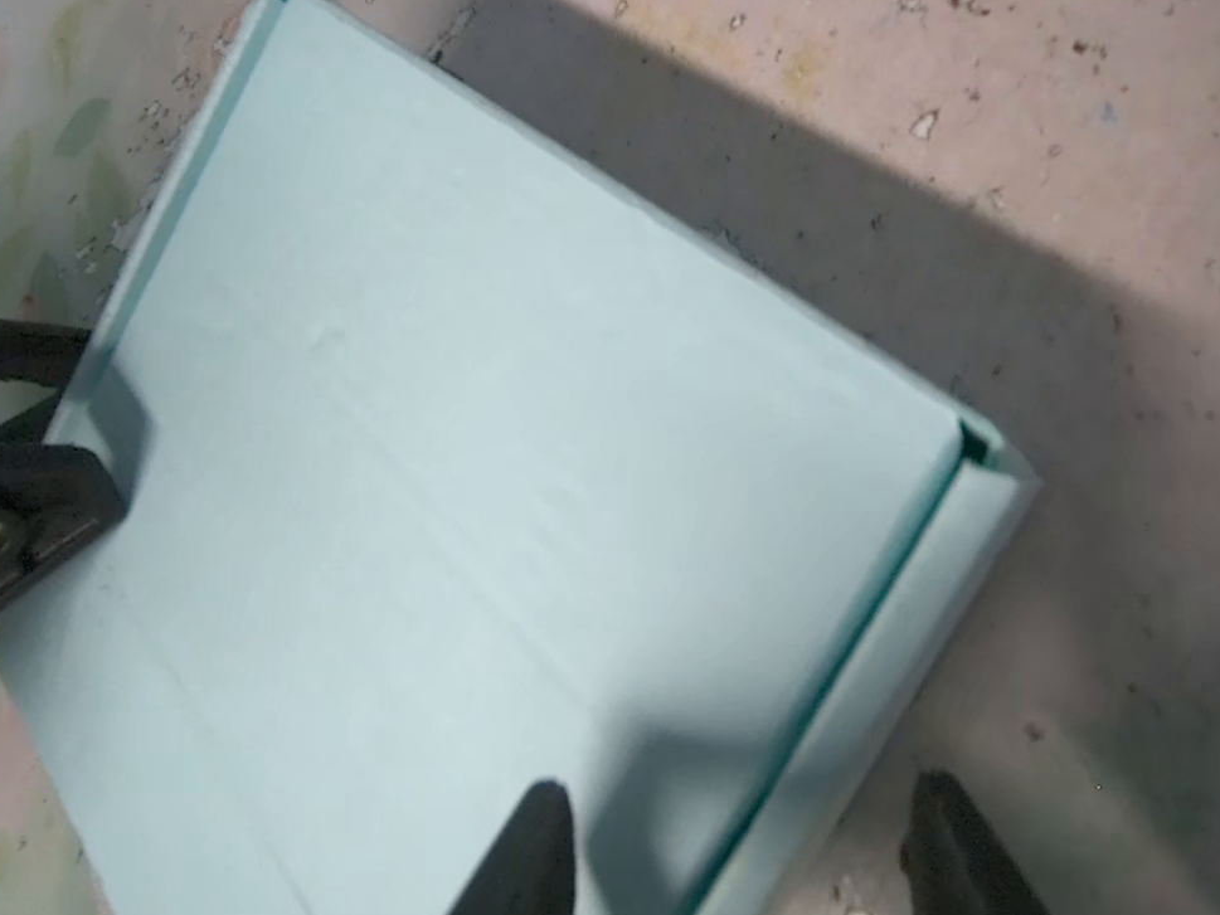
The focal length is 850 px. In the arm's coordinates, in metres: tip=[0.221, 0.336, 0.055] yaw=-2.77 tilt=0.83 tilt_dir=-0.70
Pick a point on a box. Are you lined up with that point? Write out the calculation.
Box: pixel (479, 486)
Where the gripper would land if it went straight down: (719, 822)
Error right in the picture ~ -0.037 m
Error up in the picture ~ 0.036 m
Picture right, in the arm's axes = (cos(yaw), sin(yaw)) = (cos(-2.77), sin(-2.77)) = (-0.932, -0.363)
Picture up, in the arm's axes = (-sin(yaw), cos(yaw)) = (0.363, -0.932)
Move = error right * picture right + error up * picture up = -0.037 * (-0.932, -0.363) + 0.036 * (0.363, -0.932) = (0.048, -0.020) m
Goal = tip + move = (0.221, 0.336) + (0.048, -0.020) = (0.269, 0.316) m
Distance to move = sqrt(0.048**2 + (-0.020)**2) = 0.052 m
Lined up (within 0.02 m)? 0.052 >= 0.02, so no
